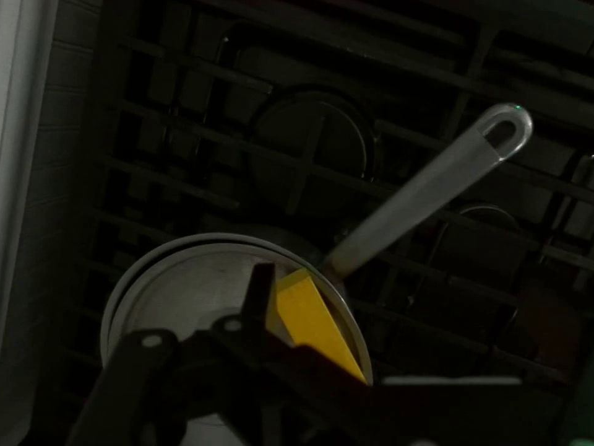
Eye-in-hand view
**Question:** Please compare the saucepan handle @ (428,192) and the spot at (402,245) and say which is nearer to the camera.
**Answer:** The saucepan handle @ (428,192)

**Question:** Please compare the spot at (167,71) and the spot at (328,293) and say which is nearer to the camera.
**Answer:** The spot at (328,293)

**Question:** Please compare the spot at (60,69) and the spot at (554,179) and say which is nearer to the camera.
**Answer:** The spot at (554,179)

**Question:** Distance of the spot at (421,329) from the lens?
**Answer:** 15.5in

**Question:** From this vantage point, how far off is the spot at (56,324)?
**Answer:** 17.8in

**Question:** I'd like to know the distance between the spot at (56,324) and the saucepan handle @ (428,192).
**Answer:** 15.0in

